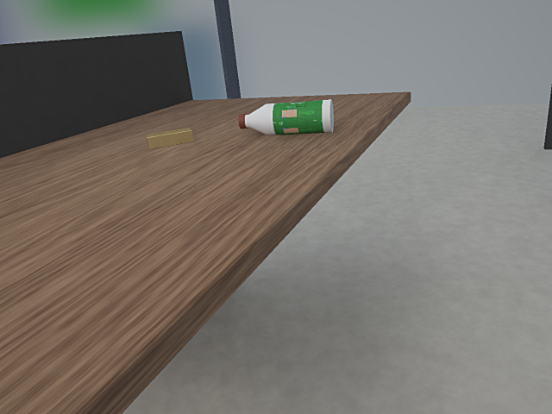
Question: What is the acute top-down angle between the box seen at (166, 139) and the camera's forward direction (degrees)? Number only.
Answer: 72

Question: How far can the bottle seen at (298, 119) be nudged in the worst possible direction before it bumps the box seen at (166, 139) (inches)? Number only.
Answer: 3.9

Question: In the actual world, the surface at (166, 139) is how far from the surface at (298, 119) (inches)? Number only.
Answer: 10.7

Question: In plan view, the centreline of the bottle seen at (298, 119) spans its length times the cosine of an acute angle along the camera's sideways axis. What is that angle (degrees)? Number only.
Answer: 13

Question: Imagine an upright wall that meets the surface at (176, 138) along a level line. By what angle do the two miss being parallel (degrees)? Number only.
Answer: 1

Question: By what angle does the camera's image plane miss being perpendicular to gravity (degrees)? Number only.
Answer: 68

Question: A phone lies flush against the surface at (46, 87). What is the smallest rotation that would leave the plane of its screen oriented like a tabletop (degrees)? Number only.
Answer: 90

